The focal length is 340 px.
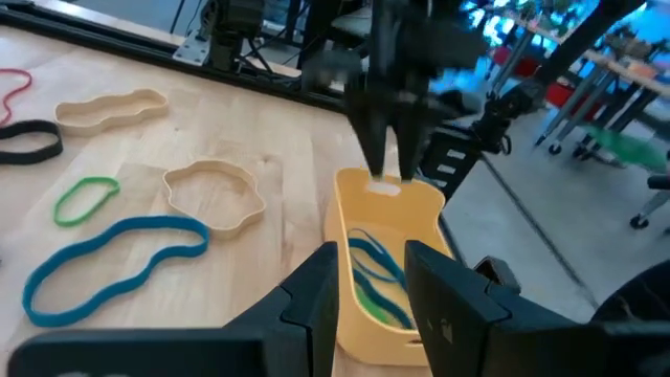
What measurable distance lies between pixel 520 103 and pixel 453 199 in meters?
1.592

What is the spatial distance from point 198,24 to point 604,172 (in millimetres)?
4545

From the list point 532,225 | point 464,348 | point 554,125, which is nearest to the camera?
point 464,348

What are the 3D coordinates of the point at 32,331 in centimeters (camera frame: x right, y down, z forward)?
(-21.4, 9.8, 23.6)

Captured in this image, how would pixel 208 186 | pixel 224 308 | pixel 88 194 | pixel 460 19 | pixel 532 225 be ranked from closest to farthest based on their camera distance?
pixel 460 19 < pixel 224 308 < pixel 88 194 < pixel 208 186 < pixel 532 225

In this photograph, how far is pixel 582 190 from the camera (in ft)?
10.346

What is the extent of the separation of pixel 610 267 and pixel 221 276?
9.022 ft

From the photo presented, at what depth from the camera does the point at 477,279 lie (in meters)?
0.076

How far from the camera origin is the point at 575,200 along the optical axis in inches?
114.98

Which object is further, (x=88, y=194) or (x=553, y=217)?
(x=553, y=217)

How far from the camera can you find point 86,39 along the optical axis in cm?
56.1

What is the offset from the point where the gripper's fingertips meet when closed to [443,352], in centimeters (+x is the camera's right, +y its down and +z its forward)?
(1.4, 1.7, -3.3)

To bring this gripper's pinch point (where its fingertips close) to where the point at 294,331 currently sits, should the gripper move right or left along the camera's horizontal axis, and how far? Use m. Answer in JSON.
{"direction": "left", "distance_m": 0.017}

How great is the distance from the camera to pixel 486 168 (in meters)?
2.814

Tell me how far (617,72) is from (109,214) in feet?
13.868

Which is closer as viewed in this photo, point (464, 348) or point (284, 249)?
point (464, 348)

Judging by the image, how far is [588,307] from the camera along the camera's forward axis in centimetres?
182.9

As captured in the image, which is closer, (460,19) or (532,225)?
(460,19)

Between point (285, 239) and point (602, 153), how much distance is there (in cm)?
446.7

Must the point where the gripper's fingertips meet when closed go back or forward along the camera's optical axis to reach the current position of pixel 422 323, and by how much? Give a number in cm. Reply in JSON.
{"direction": "back", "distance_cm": 1.9}

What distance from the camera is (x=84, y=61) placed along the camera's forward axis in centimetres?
52.7

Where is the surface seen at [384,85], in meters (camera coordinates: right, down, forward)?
(0.040, -0.090, 0.286)

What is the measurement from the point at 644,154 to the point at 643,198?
19.85 inches

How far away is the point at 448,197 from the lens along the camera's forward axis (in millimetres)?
851

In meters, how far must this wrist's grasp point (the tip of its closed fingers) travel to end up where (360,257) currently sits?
0.290

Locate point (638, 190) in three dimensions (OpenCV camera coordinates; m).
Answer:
(3.283, -0.023, 3.665)

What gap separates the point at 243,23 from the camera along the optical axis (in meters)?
0.582
